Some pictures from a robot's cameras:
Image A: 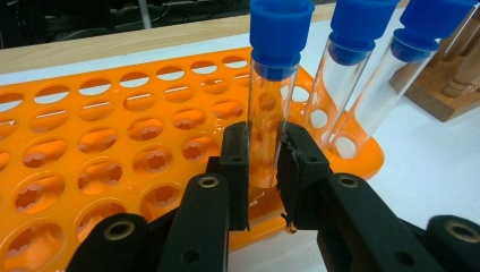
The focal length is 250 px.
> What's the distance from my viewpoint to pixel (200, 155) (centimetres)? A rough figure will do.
12 centimeters
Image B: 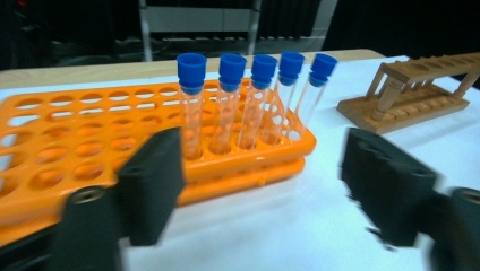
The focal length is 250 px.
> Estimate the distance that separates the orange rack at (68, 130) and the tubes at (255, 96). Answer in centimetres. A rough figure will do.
15 centimeters
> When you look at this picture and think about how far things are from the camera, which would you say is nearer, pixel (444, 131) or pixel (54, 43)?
pixel (444, 131)
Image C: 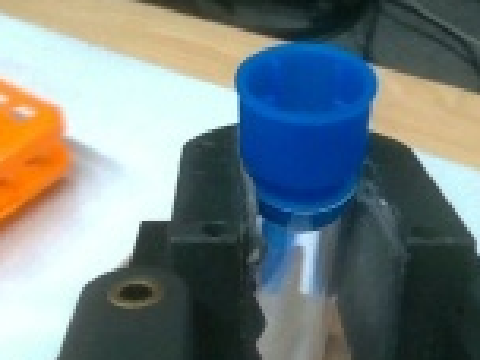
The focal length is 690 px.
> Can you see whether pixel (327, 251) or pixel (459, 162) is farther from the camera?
pixel (459, 162)
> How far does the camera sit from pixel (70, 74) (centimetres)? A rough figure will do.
46 centimeters
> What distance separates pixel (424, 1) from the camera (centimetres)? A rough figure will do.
186 centimeters
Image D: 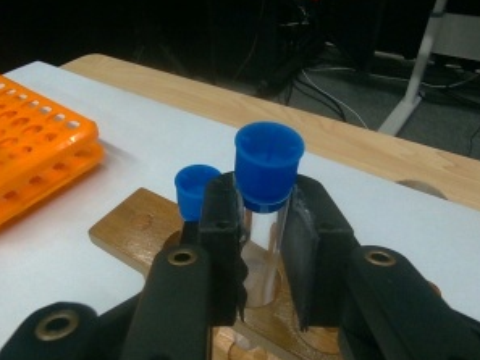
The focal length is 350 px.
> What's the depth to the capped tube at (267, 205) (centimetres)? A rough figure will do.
8 centimeters
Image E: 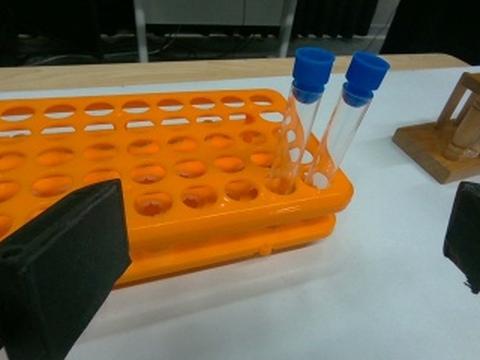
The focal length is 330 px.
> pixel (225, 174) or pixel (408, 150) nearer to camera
pixel (225, 174)
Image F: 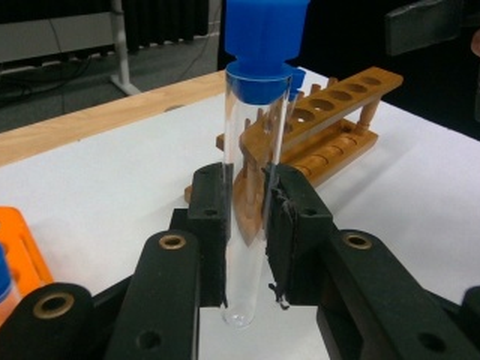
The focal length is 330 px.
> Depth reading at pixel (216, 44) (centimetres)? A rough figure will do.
252 centimeters
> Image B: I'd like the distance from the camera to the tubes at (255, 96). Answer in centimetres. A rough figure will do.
17 centimeters
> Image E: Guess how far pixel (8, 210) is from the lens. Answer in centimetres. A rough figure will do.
15 centimeters
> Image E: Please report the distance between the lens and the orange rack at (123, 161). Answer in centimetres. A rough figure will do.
18 centimeters
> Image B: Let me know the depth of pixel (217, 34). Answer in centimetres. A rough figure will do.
220 centimeters
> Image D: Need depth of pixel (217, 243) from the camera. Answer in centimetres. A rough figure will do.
7 centimeters
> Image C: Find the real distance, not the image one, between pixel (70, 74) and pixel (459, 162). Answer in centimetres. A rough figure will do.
26 centimeters
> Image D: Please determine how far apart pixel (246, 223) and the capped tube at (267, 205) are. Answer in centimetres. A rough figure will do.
1 centimeter
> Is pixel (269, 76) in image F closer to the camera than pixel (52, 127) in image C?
yes
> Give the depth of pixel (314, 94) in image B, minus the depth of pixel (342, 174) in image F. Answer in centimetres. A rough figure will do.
-17 centimeters
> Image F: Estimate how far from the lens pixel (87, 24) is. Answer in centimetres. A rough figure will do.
150 centimeters
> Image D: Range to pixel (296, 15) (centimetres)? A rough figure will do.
176 centimeters
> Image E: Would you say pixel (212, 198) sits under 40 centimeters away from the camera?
yes
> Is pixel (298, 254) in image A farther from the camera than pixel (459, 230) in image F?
no
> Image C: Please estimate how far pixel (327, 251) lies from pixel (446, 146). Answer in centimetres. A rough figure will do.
35 centimeters
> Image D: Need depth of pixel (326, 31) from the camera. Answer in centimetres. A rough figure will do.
196 centimeters
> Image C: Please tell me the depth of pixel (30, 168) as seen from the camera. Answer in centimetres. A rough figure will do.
35 centimeters
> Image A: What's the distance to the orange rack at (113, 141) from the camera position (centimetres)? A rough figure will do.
12 centimeters
